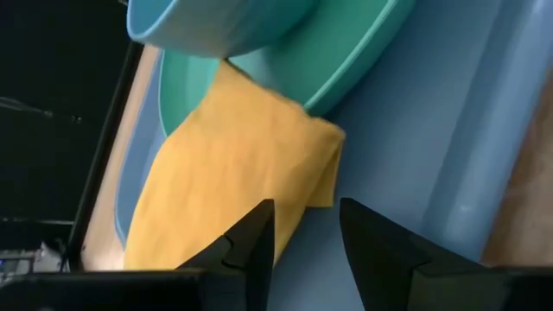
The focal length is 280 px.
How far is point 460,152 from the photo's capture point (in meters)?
0.083

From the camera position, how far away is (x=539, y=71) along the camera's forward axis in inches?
2.61

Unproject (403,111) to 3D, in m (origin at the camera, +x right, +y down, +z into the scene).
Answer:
(0.049, -0.018, 0.109)

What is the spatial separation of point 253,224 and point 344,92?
6.8 cm

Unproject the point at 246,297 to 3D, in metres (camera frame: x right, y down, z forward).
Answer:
(-0.007, 0.030, 0.061)

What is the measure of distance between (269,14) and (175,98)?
13.5 cm

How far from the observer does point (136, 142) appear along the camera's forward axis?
332 millimetres

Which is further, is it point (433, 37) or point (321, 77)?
point (321, 77)

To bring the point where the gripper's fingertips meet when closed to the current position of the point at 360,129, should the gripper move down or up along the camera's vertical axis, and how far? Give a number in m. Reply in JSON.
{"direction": "up", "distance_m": 0.032}

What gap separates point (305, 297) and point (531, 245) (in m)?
0.084

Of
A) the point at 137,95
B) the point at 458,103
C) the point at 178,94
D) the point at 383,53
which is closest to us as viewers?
the point at 458,103

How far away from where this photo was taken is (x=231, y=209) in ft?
0.424

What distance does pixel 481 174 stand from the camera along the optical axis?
0.231 ft

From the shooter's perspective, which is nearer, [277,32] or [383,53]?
[383,53]

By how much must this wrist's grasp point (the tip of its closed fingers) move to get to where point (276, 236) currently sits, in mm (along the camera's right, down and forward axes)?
(-11, 12, 4)

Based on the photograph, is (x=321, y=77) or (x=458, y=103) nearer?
(x=458, y=103)

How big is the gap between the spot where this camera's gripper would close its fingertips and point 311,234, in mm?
27

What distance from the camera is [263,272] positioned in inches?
3.09

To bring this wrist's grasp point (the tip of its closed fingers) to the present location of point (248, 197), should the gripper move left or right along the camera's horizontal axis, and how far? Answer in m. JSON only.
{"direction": "left", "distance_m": 0.023}

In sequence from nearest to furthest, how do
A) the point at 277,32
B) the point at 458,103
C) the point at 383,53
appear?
1. the point at 458,103
2. the point at 383,53
3. the point at 277,32

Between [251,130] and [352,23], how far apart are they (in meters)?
0.071

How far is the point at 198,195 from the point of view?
0.149 metres

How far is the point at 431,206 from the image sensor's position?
0.092 metres

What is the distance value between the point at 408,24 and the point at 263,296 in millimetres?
117

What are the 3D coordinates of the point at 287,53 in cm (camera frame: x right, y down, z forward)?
(0.5, -6.3, 16.8)

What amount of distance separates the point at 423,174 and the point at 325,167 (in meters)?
0.035

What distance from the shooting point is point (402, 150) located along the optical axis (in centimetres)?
10.6
